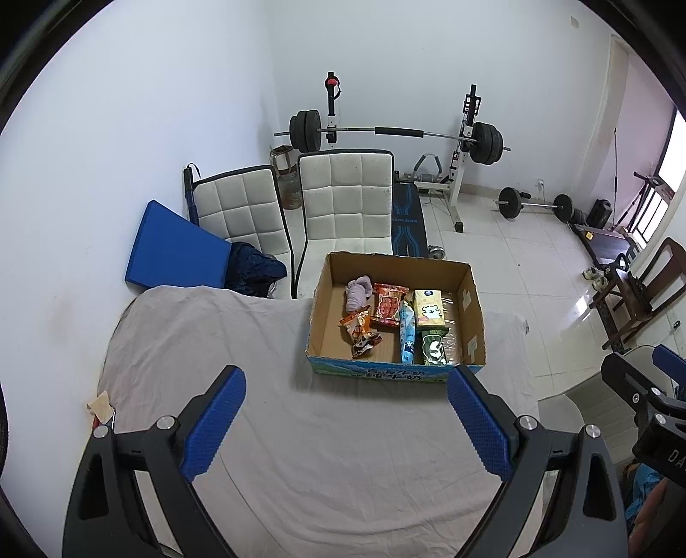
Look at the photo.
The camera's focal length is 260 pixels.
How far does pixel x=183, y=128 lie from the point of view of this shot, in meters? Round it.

approximately 0.72 meters

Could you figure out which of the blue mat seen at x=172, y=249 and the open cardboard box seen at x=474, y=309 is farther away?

the blue mat

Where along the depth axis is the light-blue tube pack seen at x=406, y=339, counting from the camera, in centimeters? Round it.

approximately 49 centimeters

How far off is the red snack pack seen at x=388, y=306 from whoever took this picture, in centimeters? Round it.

approximately 56 centimeters

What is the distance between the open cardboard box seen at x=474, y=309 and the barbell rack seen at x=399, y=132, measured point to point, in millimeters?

approximately 1412 millimeters

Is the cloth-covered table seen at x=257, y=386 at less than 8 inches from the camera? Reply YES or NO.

NO

